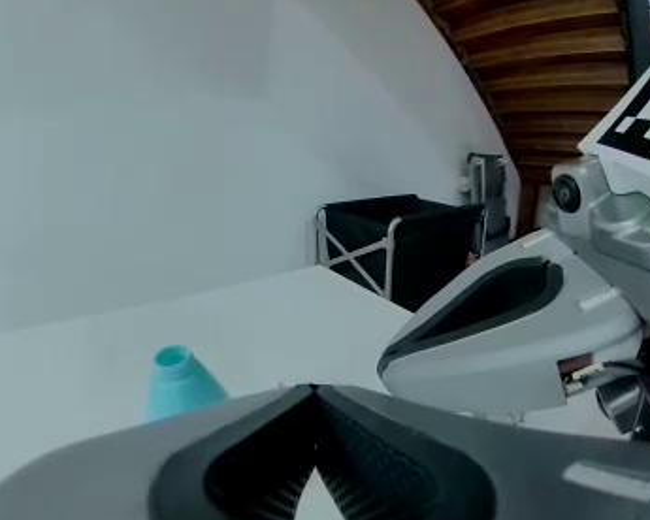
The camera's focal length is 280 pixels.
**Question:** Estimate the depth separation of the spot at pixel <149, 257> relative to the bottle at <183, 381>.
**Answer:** 95.2 centimetres

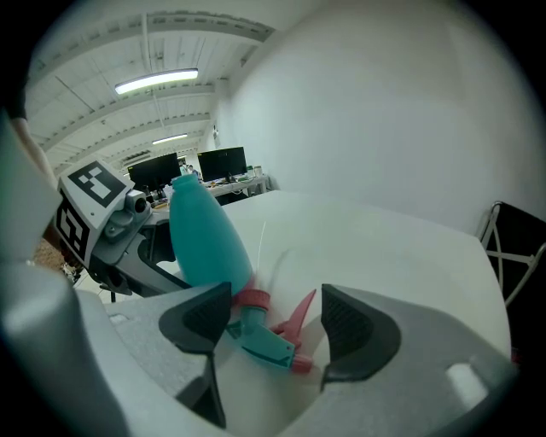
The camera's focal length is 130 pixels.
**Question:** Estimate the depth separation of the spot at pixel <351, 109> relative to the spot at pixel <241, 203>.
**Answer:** 14.7 centimetres

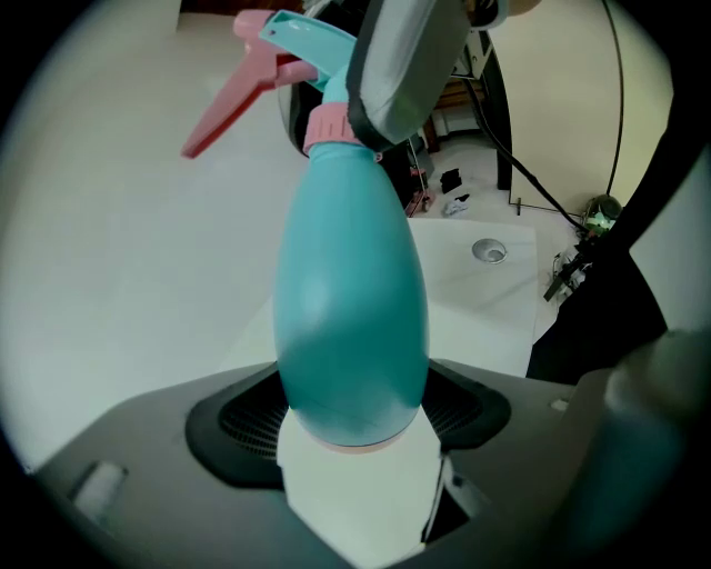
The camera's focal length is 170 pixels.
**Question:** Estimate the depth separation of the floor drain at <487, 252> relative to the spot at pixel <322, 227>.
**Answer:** 23.2 centimetres

